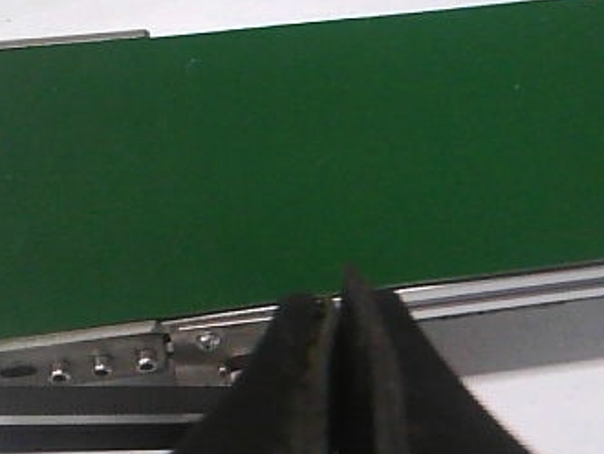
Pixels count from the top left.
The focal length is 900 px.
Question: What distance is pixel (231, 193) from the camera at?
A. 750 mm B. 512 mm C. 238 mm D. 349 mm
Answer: D

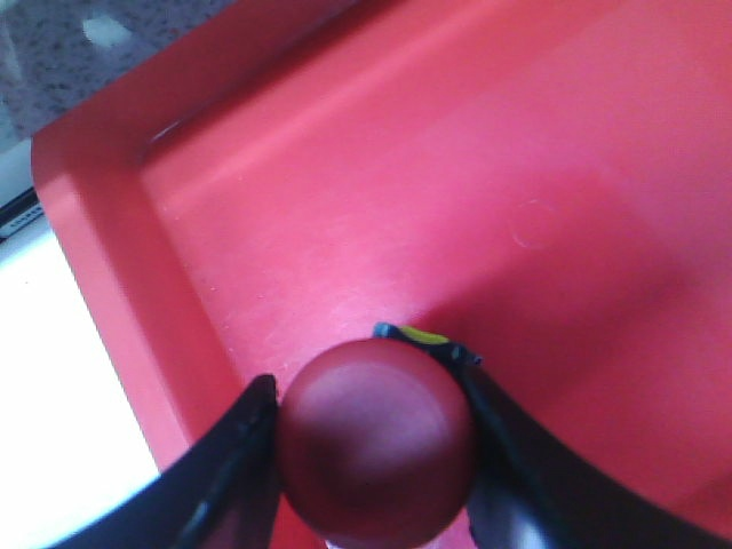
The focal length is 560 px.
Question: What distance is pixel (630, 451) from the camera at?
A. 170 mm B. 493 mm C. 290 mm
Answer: A

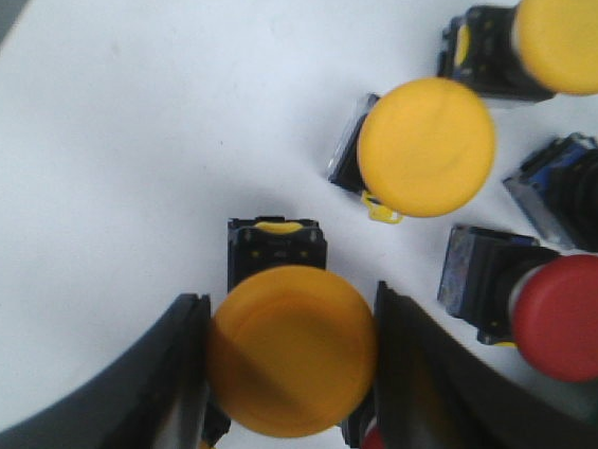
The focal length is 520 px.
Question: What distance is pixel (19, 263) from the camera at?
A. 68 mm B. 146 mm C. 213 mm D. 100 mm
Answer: C

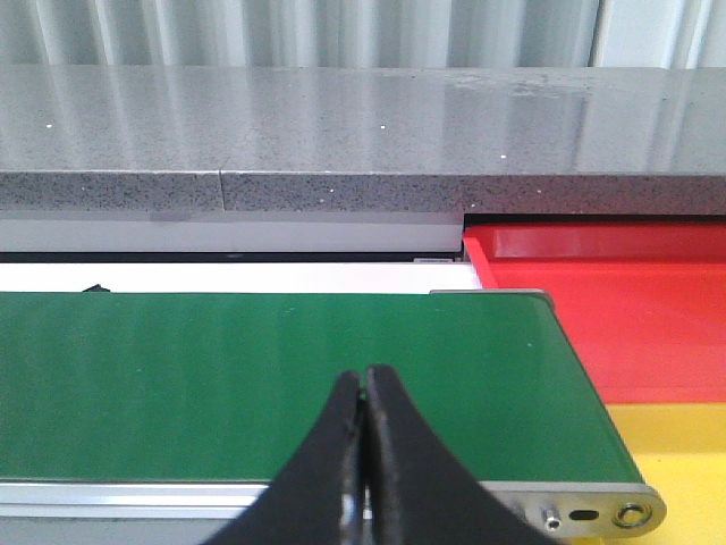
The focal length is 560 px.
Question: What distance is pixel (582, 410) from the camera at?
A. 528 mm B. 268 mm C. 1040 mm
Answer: B

